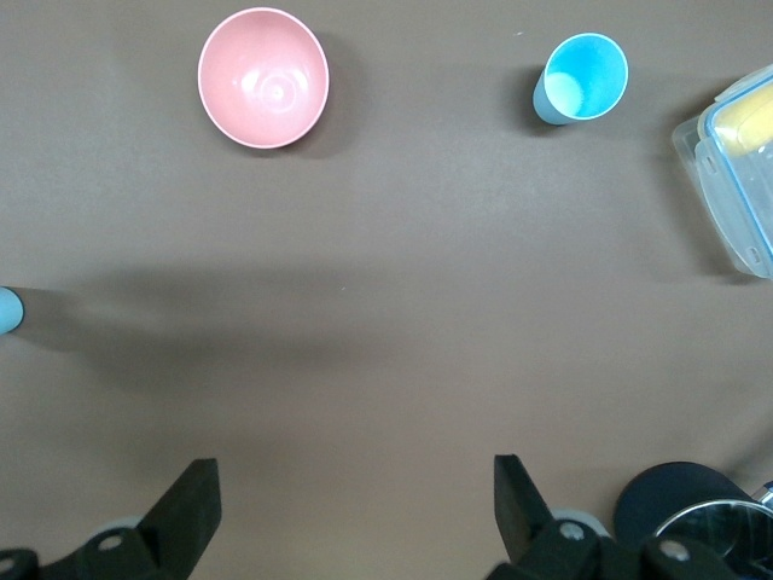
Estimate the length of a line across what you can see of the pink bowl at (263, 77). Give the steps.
Physical size ≈ 13.5 cm
Edges: (198, 77), (329, 77)
Apparent size = 329 - 198 = 131 px
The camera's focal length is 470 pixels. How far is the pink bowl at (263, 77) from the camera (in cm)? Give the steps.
Depth = focal length × physical size / apparent size = 470 × 13.5 / 131 = 48.4 cm
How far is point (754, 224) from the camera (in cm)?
44.6
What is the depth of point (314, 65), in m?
0.484
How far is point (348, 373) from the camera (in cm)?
57.0
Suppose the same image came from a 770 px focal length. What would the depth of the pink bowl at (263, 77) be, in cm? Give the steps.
Depth = focal length × physical size / apparent size = 770 × 13.5 / 131 = 79.4 cm
